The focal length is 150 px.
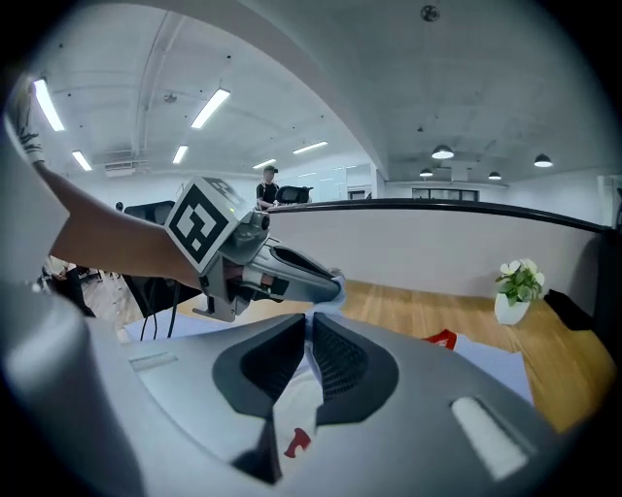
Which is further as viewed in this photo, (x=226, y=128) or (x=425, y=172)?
(x=425, y=172)

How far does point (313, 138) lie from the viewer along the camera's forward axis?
402.6cm

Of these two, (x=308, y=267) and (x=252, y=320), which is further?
(x=252, y=320)

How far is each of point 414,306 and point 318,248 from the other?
0.341 m

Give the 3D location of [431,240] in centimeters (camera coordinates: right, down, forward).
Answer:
(31.1, -0.7, 32.1)

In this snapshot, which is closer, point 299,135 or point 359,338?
point 359,338

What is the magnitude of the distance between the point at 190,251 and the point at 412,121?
14.700 ft

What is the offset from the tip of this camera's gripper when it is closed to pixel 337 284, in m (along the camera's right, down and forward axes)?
(0.037, -0.006, 0.054)

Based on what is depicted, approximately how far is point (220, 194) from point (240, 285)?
9.3cm

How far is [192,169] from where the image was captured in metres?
3.894

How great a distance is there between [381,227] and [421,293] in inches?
8.76

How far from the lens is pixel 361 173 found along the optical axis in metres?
4.303

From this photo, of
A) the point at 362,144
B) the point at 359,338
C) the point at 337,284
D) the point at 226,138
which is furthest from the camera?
the point at 226,138

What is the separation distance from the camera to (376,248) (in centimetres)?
40.7

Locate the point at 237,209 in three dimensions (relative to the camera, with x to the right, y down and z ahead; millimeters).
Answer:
(-68, -31, 126)

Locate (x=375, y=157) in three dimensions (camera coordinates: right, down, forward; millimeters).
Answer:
(1548, -2049, 3088)

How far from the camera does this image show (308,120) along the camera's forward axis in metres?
3.328

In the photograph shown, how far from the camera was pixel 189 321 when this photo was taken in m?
0.285

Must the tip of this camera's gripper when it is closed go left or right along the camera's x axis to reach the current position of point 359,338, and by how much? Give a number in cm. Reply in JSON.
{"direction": "right", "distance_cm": 3.3}

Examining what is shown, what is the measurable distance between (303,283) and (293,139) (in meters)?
5.330

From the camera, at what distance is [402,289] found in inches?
15.05

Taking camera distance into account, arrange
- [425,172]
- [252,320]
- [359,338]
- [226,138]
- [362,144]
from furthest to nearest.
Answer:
[425,172], [226,138], [362,144], [252,320], [359,338]

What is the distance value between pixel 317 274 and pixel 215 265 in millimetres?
102

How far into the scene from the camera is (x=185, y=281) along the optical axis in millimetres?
144

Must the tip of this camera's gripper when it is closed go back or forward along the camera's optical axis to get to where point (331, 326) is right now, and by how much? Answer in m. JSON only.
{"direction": "back", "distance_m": 0.023}

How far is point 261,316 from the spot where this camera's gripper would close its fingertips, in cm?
27.6

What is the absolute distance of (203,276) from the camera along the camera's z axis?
4.62 inches
